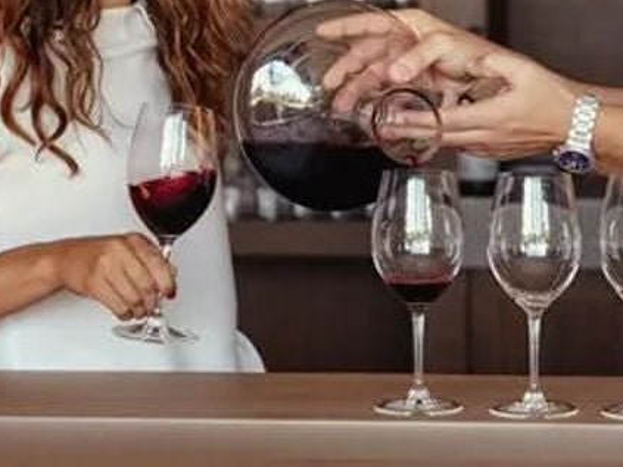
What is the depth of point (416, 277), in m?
1.91
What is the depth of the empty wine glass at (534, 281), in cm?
190.4
